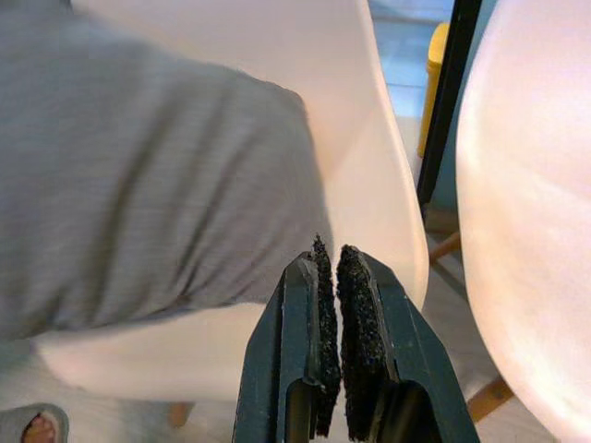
**How far is the surface at (384, 300) from where the picture was taken?
1: 33 millimetres 2: 85 millimetres 3: 53 millimetres**
2: 85 millimetres

**The surface at (85, 314) and the surface at (488, 35): how much farther off is the second one?
1: 63 millimetres 2: 26 millimetres 3: 40 millimetres 4: 98 millimetres**
4: 98 millimetres

**Pick the farther one: the surface at (261, 247) or the surface at (464, 231).
1: the surface at (261, 247) 2: the surface at (464, 231)**
2: the surface at (464, 231)

**Need the camera-distance difference: the surface at (144, 342) minus the surface at (323, 334).
1: 112 millimetres 2: 221 millimetres**
2: 221 millimetres

